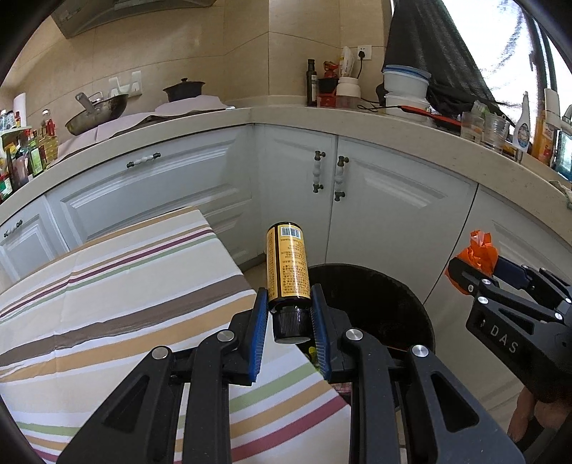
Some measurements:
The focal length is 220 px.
the yellow label at (288, 264) z-depth ... 117 mm
width of the yellow label at (288, 264) ... 15 mm
line length the beige counter at (411, 136) to the black trash bin at (393, 296) ... 287 mm
camera range to the black trash bin at (393, 296) ... 347 mm
lens-to-striped cloth at (107, 303) distance ... 207 mm
